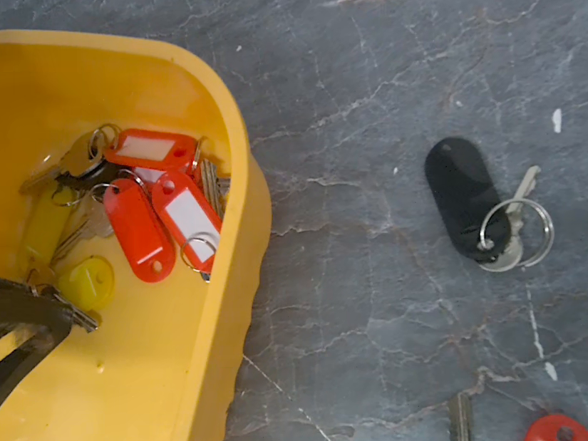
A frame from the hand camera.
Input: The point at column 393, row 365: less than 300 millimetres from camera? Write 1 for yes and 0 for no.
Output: 1
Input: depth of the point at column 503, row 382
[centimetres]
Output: about 18.1 centimetres
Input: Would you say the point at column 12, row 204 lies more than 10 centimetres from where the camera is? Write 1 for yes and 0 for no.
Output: 1
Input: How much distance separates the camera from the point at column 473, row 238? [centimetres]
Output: about 19.1 centimetres
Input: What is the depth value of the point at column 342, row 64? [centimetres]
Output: about 22.8 centimetres
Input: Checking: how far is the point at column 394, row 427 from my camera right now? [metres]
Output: about 0.187 metres
